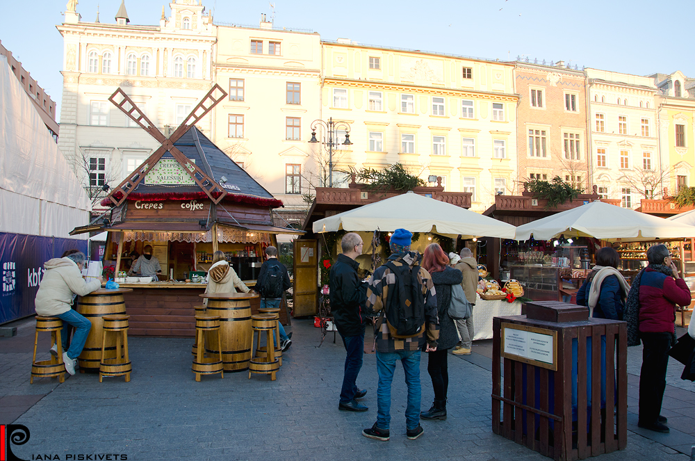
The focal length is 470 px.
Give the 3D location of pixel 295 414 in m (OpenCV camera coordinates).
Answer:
(-0.56, 1.94, 4.95)

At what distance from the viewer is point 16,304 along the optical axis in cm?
1145

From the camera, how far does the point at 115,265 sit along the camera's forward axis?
11227 millimetres

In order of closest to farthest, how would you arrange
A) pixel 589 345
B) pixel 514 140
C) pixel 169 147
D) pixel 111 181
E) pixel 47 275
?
pixel 589 345
pixel 47 275
pixel 169 147
pixel 111 181
pixel 514 140

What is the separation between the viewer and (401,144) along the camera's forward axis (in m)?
32.6

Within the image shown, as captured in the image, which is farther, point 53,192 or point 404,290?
point 53,192

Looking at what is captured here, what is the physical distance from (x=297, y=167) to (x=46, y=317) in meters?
25.6

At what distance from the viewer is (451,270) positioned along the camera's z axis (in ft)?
17.0

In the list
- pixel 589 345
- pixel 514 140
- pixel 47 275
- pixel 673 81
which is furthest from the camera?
pixel 673 81

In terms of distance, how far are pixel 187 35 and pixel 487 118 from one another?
70.5ft

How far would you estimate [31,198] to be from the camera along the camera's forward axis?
12.7 metres

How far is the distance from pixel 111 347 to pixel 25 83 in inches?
1904

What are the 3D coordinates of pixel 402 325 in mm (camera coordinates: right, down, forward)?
(490, 845, 4148)

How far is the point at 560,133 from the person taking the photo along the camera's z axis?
117ft

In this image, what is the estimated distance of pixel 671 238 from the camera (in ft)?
38.9

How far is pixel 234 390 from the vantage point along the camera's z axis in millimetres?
5812

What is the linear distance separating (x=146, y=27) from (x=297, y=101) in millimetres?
11314

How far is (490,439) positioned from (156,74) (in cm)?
3170

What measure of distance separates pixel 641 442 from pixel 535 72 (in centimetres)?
3641

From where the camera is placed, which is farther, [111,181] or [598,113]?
[598,113]

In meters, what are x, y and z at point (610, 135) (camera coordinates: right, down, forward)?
(20.69, -7.44, 36.78)

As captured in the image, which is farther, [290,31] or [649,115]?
[649,115]

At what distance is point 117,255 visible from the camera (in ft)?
34.6
